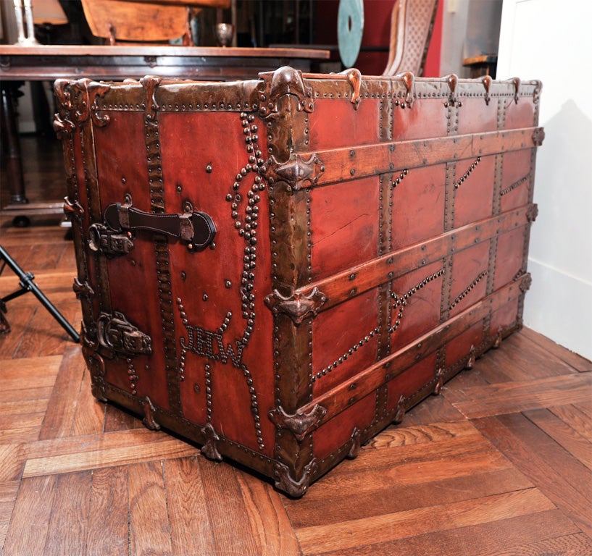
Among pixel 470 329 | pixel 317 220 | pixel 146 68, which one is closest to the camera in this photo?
pixel 317 220

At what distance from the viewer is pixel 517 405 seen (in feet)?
6.15

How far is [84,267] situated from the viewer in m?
1.74

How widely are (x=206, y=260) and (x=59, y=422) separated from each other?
2.47 feet

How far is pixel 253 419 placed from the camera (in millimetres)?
1452

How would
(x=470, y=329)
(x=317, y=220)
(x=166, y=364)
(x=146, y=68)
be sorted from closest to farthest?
(x=317, y=220)
(x=166, y=364)
(x=470, y=329)
(x=146, y=68)

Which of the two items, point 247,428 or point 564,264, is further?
point 564,264

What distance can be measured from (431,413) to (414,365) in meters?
0.17

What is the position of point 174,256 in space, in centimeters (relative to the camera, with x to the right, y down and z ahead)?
(-29, -5, 148)

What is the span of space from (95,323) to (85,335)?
0.23 feet

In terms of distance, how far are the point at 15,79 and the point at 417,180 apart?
260 cm

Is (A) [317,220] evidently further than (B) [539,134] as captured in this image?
No

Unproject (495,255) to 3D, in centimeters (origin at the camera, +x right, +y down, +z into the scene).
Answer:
(67, -7, 211)

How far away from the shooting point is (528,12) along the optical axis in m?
2.32

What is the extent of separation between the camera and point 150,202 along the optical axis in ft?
4.86

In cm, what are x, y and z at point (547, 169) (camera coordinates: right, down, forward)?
(93, -40, 232)

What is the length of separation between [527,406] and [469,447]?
1.05 feet

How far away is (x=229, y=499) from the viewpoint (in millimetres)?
1438

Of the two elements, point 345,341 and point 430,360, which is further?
point 430,360

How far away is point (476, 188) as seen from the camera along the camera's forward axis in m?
1.92

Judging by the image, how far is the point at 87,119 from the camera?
5.09 ft

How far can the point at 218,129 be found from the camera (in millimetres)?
1292

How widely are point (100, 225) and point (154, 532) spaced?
0.76 metres
